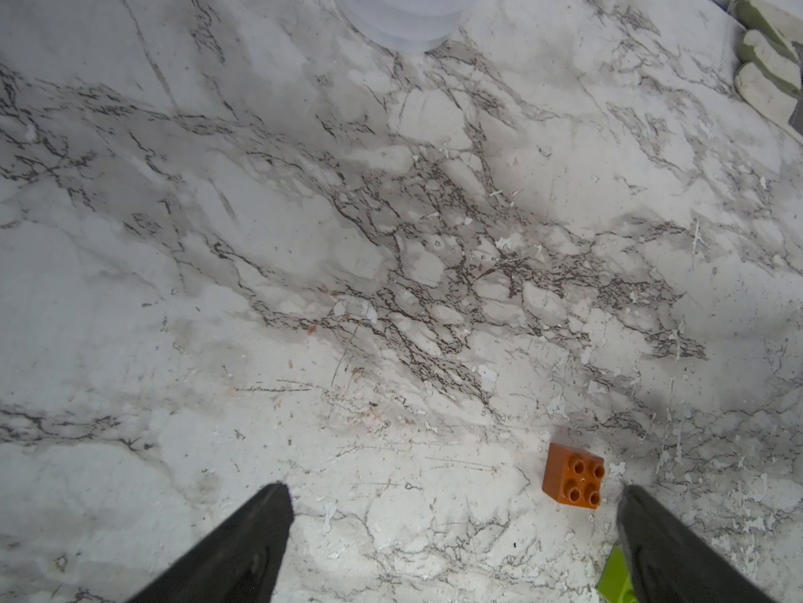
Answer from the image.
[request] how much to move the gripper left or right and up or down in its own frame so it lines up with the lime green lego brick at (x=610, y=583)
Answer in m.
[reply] Right: 0.114 meters, down: 0.183 meters
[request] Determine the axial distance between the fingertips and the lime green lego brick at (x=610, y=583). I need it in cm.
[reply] 6.9 centimeters
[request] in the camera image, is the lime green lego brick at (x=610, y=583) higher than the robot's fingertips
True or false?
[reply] False
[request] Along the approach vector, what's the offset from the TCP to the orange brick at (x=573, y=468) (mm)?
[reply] 88 millimeters
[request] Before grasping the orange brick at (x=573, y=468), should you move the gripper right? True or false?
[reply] True
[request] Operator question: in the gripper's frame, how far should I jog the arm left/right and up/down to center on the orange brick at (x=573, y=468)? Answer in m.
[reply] Right: 0.079 meters, down: 0.096 meters
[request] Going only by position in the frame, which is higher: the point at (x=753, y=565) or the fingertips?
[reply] The fingertips
